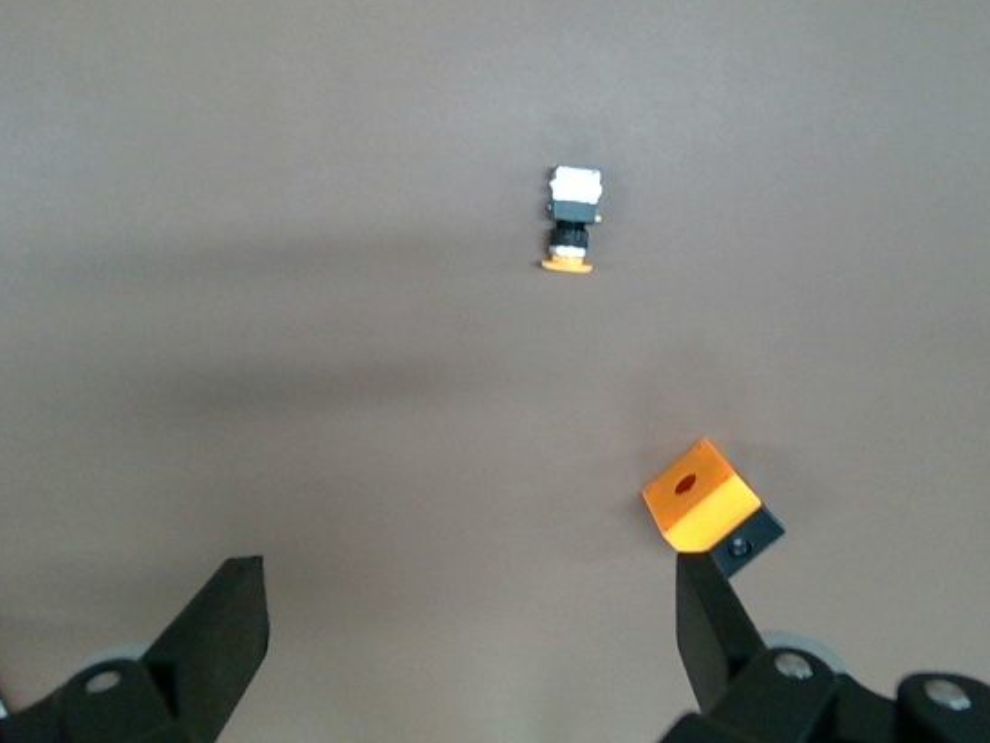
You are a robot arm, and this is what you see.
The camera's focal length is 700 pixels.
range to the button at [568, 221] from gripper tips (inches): 15.2
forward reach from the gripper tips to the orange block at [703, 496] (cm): 34.9
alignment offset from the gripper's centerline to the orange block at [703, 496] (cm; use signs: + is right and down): (+15.4, +12.0)
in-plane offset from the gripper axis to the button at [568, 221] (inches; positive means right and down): (+2.1, -3.3)
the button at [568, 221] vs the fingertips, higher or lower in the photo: higher
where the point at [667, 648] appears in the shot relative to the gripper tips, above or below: below
